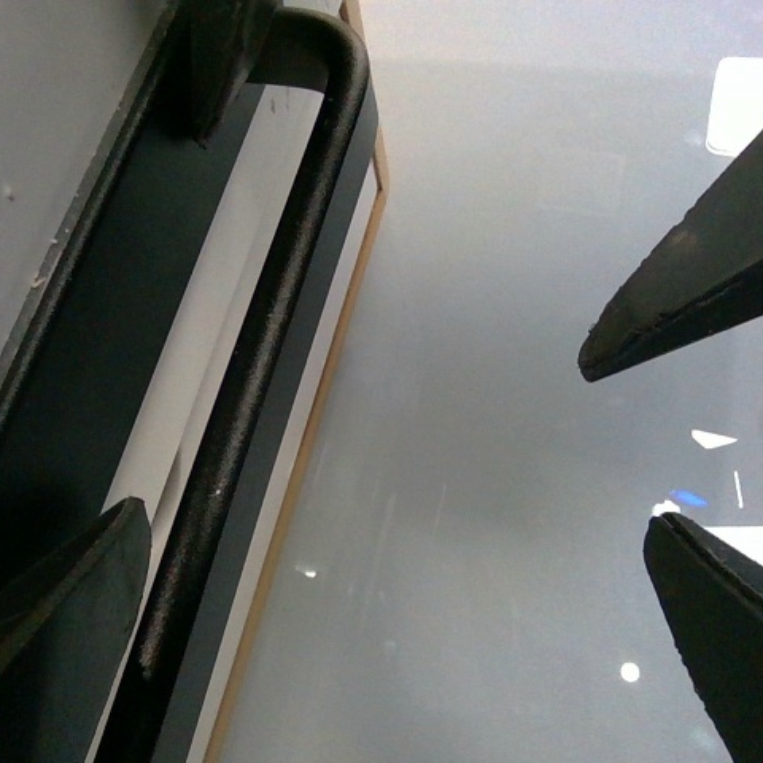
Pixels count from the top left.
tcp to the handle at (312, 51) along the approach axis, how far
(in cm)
About 5.7 cm.

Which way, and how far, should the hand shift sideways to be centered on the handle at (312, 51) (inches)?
Best guess: 0.5 in left.

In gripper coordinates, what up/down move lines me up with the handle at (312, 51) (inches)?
The gripper should go 2.6 in up.

